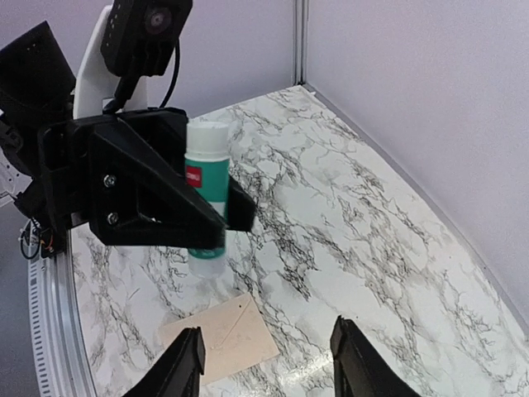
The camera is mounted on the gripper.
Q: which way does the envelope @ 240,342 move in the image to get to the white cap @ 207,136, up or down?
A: up
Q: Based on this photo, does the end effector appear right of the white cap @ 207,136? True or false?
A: true
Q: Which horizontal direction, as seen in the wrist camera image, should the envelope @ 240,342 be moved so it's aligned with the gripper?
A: right
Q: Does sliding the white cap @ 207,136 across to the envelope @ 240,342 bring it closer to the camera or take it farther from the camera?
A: farther
